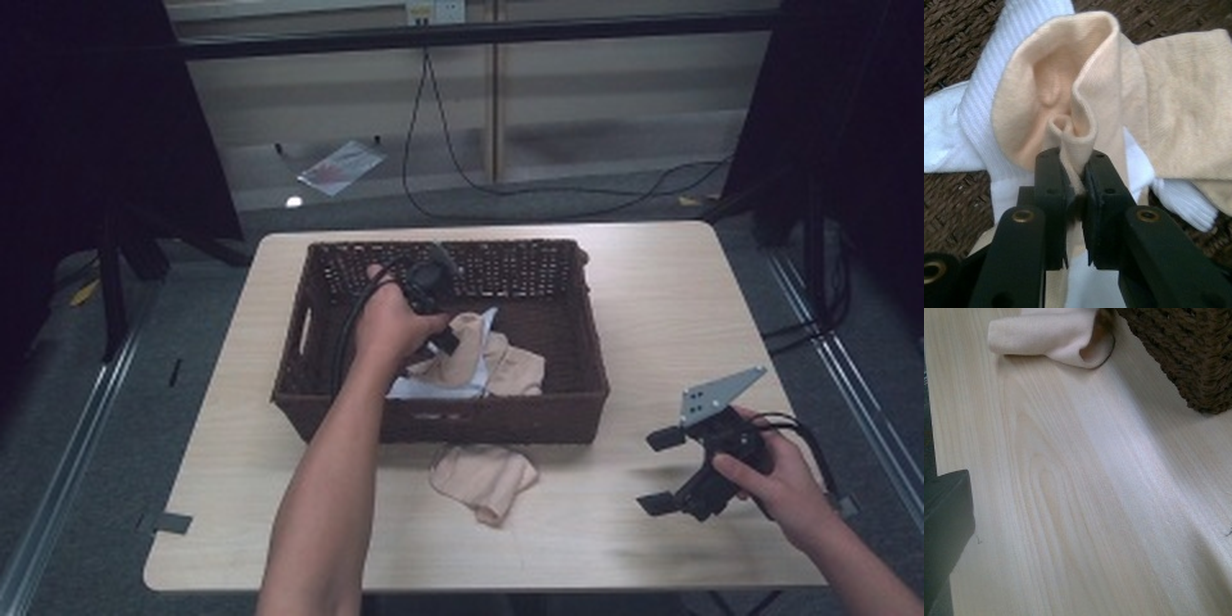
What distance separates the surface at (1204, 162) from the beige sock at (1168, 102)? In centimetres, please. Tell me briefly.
Estimated: 3.9 centimetres.
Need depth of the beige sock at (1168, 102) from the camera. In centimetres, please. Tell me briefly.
The camera is 16.7 centimetres from the beige sock at (1168, 102).
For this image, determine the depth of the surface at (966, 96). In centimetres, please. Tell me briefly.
About 12.2 centimetres.
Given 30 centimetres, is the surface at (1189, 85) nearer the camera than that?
Yes.
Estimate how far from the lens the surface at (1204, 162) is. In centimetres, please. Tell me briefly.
Somewhere near 16.4 centimetres.
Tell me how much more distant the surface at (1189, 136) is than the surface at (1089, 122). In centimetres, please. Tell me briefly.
7.9 centimetres farther.
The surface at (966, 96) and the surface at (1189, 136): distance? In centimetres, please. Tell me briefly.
Roughly 12.1 centimetres.
